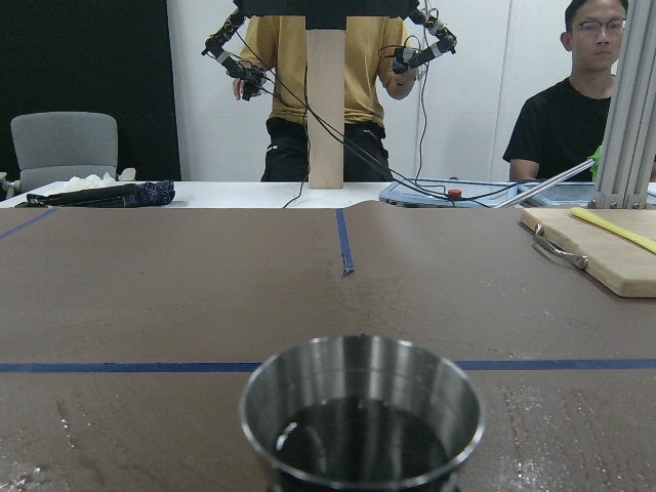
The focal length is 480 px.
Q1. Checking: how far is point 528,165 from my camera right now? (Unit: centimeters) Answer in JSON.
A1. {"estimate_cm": 163}

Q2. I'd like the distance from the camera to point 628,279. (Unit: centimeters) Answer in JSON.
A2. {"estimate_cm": 40}

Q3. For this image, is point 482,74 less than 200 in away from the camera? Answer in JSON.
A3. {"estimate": true}

